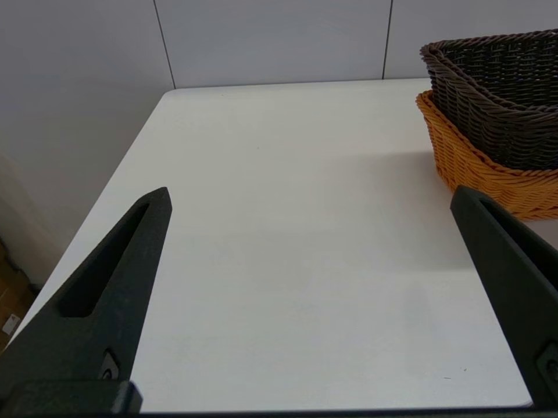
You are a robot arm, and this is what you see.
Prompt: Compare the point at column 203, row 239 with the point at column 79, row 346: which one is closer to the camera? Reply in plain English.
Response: Comparing the point at column 203, row 239 and the point at column 79, row 346, the smaller distance from the camera belongs to the point at column 79, row 346.

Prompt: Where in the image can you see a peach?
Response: The camera can't see the peach from here.

